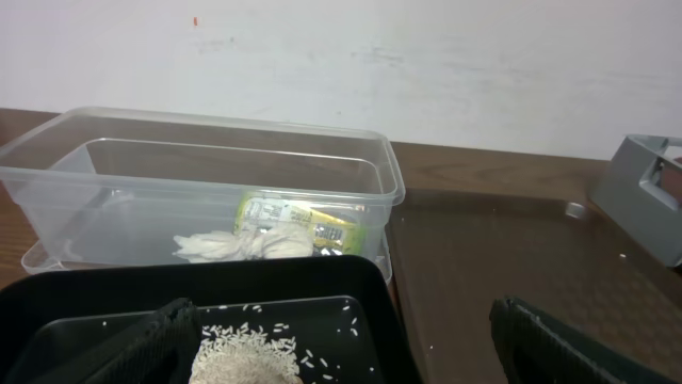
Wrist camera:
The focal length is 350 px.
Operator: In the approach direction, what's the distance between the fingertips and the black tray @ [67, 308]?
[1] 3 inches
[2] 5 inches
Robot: [2]
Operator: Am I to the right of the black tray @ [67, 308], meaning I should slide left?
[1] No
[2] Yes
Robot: [2]
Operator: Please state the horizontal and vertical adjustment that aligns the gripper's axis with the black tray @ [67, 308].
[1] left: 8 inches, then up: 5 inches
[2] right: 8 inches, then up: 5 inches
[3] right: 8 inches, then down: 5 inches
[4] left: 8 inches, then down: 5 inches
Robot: [4]
